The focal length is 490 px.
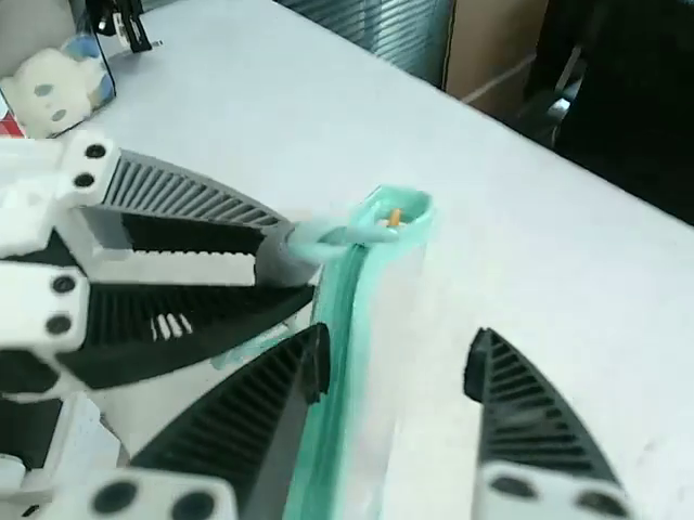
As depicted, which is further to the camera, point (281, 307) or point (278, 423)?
point (281, 307)

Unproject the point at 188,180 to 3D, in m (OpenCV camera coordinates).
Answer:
(-0.051, -0.024, 0.148)

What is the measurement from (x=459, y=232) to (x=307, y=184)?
0.15 metres

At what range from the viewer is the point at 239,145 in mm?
500

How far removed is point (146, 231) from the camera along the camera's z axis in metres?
0.14

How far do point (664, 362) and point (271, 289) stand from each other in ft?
1.24

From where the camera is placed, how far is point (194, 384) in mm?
360

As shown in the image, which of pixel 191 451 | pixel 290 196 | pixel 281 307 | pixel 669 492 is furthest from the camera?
pixel 290 196

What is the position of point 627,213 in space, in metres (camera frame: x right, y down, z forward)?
(0.269, -0.046, 0.489)

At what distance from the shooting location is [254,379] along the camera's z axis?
105mm

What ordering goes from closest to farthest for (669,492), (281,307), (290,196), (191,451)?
(191,451), (281,307), (669,492), (290,196)

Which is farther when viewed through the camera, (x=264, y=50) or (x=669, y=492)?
(x=264, y=50)

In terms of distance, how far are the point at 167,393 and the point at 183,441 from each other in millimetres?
292

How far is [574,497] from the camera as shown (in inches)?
3.06

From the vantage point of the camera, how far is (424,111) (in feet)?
1.82

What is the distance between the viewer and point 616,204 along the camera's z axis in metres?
0.49

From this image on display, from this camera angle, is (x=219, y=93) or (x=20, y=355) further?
(x=219, y=93)

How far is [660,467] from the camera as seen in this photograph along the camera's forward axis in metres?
0.35

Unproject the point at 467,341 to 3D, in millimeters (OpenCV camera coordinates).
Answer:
(89, 66, 393)

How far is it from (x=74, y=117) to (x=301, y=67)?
0.25 metres

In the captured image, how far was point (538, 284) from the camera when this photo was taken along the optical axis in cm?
43.0

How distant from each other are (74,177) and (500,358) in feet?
0.41

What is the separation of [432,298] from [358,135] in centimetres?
20.8
